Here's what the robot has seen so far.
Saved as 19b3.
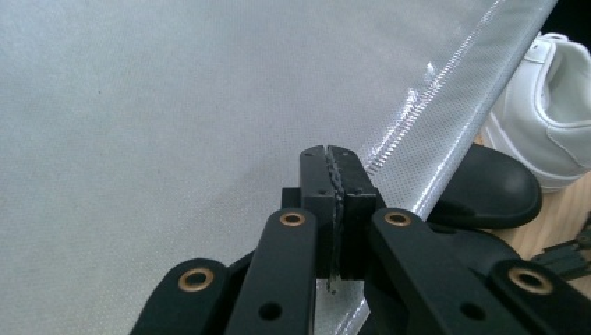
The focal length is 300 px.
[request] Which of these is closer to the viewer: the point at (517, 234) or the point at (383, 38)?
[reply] the point at (383, 38)
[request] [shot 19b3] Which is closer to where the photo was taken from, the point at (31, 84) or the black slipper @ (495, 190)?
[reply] the point at (31, 84)
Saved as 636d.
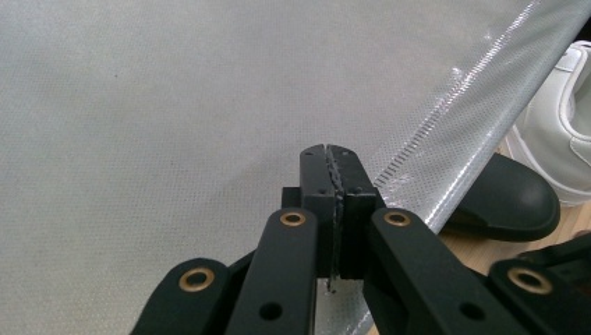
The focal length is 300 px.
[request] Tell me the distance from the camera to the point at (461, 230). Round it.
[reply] 0.29 metres
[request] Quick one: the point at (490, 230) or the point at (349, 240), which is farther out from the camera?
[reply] the point at (490, 230)
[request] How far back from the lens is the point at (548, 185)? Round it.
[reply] 0.30 metres
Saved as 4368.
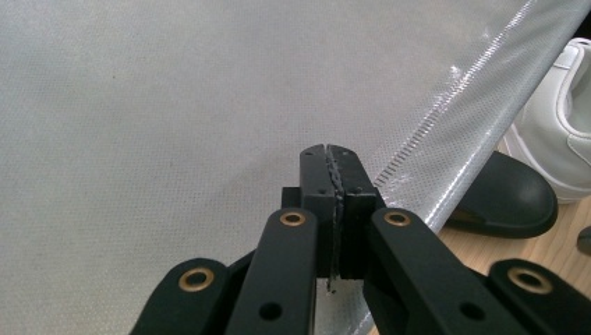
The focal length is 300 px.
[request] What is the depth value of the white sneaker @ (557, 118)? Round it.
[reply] 0.27 metres
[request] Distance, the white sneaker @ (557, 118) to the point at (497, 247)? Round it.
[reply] 0.13 metres
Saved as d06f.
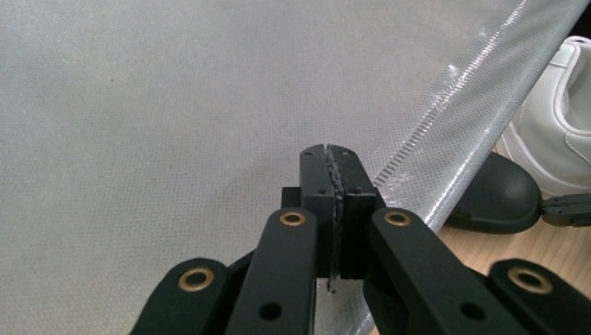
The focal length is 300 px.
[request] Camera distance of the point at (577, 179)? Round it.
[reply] 0.28 metres
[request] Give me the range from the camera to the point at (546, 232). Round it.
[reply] 0.31 metres
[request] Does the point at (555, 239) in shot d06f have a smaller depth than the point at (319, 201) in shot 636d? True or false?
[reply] false
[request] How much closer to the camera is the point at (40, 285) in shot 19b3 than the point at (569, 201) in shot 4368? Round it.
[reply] 0.18 metres
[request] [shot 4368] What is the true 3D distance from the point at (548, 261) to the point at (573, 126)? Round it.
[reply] 0.14 metres
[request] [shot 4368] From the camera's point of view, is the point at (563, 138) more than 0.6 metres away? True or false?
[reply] false
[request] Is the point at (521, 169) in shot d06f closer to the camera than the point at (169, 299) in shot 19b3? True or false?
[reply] false
